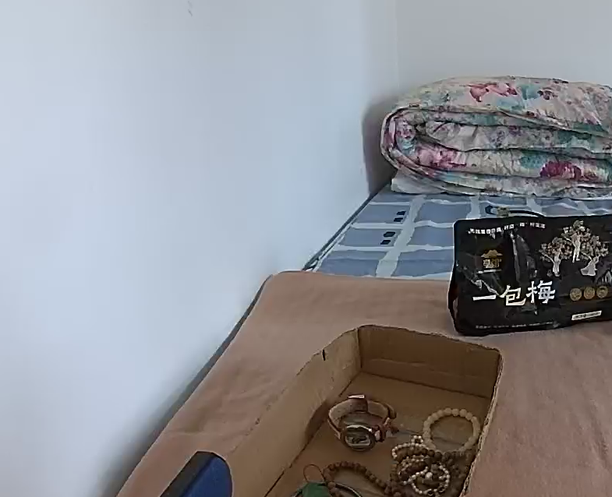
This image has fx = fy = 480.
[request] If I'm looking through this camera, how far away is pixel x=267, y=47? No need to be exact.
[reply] About 29 inches.
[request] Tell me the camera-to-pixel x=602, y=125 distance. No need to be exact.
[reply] About 41 inches.
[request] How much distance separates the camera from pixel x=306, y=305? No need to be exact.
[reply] About 28 inches.
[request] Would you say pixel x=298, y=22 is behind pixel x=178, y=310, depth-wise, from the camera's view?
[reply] Yes.
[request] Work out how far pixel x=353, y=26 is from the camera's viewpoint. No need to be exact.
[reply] About 45 inches.
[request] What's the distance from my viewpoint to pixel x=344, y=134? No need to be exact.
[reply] About 45 inches.
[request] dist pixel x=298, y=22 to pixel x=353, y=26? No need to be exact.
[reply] About 15 inches.
